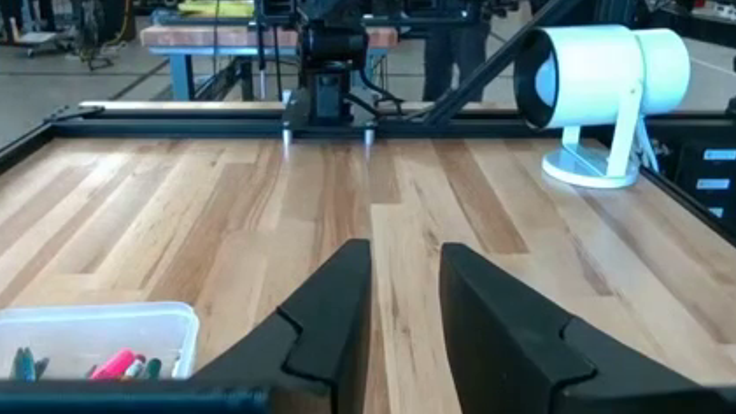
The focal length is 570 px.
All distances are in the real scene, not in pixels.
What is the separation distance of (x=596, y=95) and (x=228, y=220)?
1.284 ft

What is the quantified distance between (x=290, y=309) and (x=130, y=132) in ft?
2.500

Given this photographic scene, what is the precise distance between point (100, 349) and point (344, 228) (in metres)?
0.229

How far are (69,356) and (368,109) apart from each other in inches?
19.33

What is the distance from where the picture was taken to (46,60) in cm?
434.8

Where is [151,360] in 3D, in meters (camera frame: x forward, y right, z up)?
(0.355, -0.134, -0.095)

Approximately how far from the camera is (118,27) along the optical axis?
4033mm

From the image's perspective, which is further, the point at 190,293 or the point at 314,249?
the point at 314,249

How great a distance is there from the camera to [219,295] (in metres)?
0.426

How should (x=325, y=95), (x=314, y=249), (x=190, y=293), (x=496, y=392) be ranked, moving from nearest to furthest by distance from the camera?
(x=496, y=392)
(x=190, y=293)
(x=314, y=249)
(x=325, y=95)

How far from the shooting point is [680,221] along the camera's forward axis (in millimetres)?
532

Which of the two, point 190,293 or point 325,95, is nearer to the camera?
point 190,293

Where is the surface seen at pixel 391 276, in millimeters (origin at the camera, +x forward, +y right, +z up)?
(446, 18, -53)

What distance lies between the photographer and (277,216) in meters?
0.548

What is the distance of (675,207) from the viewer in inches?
22.07

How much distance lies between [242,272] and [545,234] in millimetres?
265

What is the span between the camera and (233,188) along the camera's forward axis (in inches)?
23.81

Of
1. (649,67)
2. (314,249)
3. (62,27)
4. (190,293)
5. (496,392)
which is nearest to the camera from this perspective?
(496,392)

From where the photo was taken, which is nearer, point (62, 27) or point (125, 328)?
point (125, 328)

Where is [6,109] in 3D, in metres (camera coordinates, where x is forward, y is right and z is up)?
(3.258, -2.123, 0.570)

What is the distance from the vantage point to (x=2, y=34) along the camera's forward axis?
4351 millimetres

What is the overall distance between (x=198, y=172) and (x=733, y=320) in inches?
20.62

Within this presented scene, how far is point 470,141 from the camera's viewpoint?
2.403 feet
